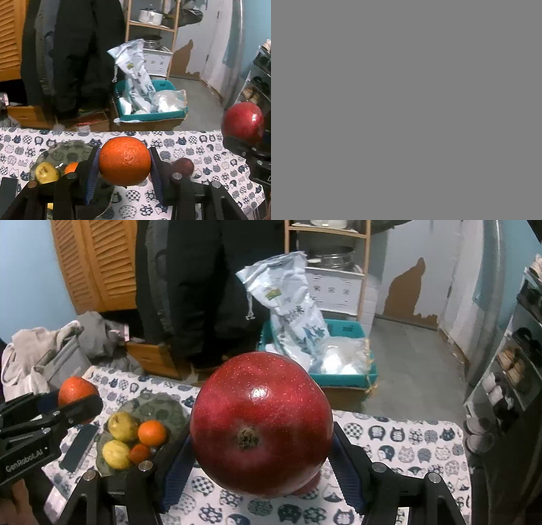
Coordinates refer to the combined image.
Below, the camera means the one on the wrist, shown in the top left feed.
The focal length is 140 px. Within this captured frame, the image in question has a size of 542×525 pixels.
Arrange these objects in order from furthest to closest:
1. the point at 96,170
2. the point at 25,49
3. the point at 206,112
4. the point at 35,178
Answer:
the point at 206,112, the point at 25,49, the point at 35,178, the point at 96,170

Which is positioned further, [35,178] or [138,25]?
[138,25]

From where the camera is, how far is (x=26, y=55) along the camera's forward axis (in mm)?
423

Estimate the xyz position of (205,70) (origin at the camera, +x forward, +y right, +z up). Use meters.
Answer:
(1.785, 1.059, 0.593)

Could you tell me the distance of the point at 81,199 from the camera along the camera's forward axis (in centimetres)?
5.6

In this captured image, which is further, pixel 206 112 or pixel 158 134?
pixel 206 112

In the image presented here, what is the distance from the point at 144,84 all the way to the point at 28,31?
61.1 cm

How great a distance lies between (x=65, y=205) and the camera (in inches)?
1.79

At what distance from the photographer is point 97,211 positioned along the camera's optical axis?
0.842 feet

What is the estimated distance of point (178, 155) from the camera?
17.24 inches

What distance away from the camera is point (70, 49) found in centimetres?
43.7

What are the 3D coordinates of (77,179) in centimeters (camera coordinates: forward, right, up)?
(6.6, -3.3, -4.0)

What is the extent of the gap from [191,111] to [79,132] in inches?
45.58

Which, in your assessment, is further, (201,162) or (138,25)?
(138,25)

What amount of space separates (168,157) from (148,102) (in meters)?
0.315

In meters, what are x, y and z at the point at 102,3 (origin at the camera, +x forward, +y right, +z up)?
(0.448, -0.130, 0.465)

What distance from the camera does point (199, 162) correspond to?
428 millimetres

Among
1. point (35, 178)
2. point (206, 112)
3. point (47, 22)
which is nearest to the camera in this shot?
point (35, 178)

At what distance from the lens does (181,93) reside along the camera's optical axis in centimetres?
61.7

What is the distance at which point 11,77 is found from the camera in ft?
1.674

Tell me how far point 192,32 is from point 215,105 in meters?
0.950

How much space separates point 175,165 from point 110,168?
31.8 cm

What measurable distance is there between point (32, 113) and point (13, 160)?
496mm
